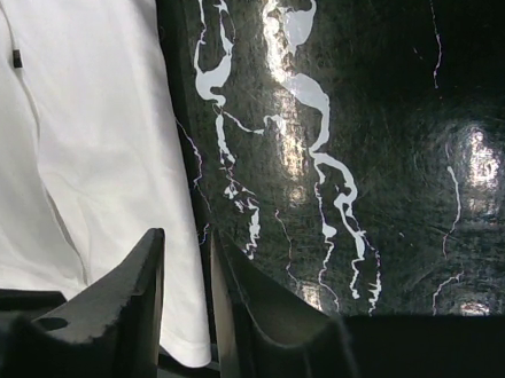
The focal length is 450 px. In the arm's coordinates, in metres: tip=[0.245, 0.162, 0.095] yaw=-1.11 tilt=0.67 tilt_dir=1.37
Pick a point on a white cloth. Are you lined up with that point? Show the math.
White cloth: at (96, 138)
Spot straight below the gripper: (282, 152)
Gap right in the image ~ -0.111 m
Gap up in the image ~ -0.013 m, ignoring height (the point only appears above the landing spot because of the viewpoint)
Image right, in the arm's axes = (cos(yaw), sin(yaw)) = (cos(-1.11), sin(-1.11)) = (0.445, -0.896)
Image up, in the arm's axes = (-sin(yaw), cos(yaw)) = (0.896, 0.445)
Move = gap right * image right + gap up * image up = -0.111 * (0.445, -0.896) + (-0.013) * (0.896, 0.445) = (-0.061, 0.094) m
Target = tip + move = (0.245, 0.162) + (-0.061, 0.094) = (0.184, 0.256) m
Length of the move = sqrt((-0.061)**2 + 0.094**2) = 0.112 m
Lined up (within 0.02 m)? 0.112 >= 0.02, so no
